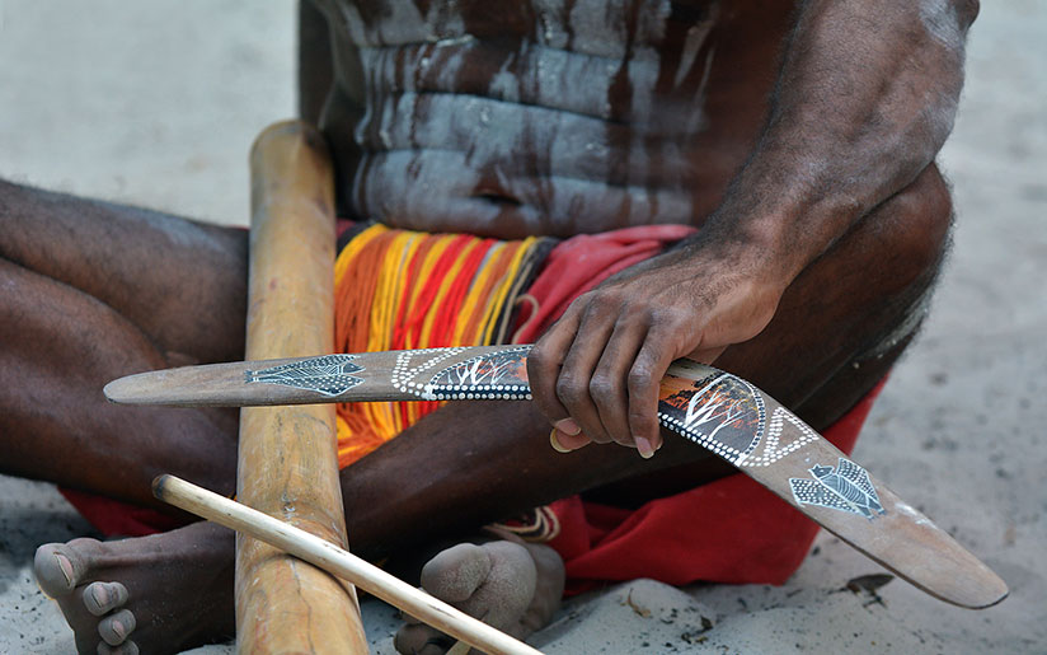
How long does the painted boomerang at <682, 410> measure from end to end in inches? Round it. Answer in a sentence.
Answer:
The physical length of the painted boomerang at <682, 410> comes to roughly 19 in.
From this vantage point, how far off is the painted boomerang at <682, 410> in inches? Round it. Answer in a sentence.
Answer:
In this image, the depth of the painted boomerang at <682, 410> is roughly 39 in.
